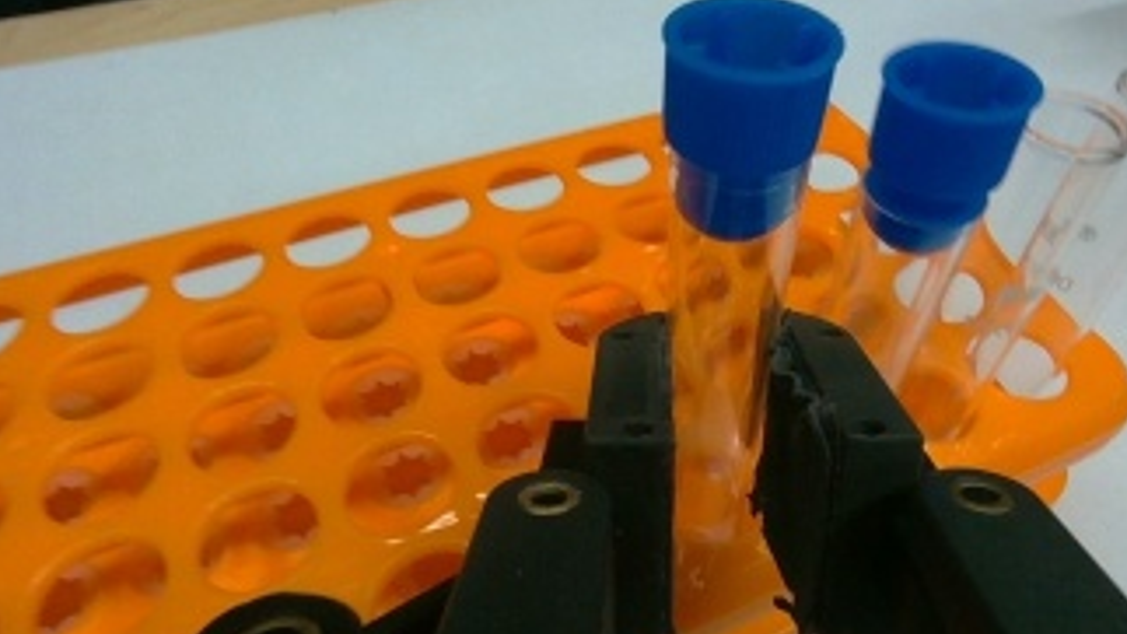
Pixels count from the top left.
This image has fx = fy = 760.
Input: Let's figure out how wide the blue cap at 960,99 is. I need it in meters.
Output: 0.015
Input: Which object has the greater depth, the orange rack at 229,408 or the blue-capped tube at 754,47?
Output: orange rack
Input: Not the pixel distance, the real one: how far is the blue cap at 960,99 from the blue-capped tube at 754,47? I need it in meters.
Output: 0.030
